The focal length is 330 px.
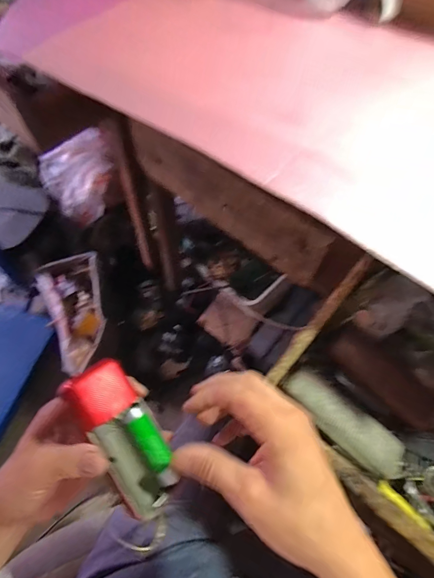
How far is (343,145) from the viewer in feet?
1.310

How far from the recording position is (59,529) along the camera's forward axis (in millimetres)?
505

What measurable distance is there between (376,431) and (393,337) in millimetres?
148

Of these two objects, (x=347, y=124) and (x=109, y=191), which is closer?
(x=347, y=124)

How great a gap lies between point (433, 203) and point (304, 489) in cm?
32.5

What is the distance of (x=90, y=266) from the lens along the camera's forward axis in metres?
1.056

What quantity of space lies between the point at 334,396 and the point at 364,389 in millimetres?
54

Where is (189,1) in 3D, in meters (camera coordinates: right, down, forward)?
(-0.046, -0.472, 0.546)

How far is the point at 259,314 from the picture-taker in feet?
2.888

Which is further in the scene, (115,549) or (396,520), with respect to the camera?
(115,549)

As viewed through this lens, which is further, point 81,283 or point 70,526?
point 81,283

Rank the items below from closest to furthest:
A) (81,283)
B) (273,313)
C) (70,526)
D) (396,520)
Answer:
(396,520) → (70,526) → (273,313) → (81,283)

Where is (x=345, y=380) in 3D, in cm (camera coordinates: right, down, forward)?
(17.2, 12.3, 44.4)

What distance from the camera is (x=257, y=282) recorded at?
90.6 cm

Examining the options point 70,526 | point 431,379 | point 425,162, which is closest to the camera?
point 425,162

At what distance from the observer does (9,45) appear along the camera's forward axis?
0.536m

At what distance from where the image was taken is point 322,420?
39.5 centimetres

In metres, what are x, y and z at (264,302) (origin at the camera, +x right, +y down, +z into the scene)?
(0.123, 0.034, 0.857)

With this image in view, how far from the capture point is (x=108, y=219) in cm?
121.2

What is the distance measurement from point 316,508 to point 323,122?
0.414 metres

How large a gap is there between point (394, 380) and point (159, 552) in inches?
14.95

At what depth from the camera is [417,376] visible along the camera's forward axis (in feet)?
1.459

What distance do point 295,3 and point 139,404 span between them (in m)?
0.663
